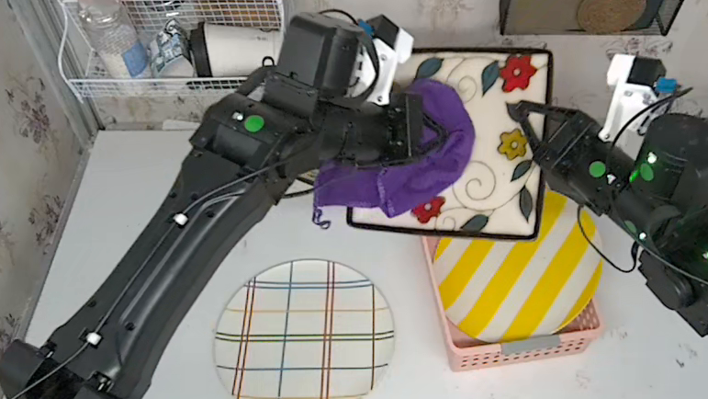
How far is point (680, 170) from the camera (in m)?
0.535
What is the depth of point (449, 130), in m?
0.714
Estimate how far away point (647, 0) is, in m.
0.985
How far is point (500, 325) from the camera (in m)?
0.945
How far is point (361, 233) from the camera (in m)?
0.730
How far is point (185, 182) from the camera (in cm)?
49.7
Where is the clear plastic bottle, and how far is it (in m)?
(99, 11), 0.868 m
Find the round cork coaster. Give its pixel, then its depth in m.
(607, 7), 0.987 m
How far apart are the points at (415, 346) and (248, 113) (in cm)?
53.1
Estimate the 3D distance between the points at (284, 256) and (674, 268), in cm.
63.6
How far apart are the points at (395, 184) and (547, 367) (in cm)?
39.1
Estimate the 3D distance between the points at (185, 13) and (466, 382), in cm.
64.9
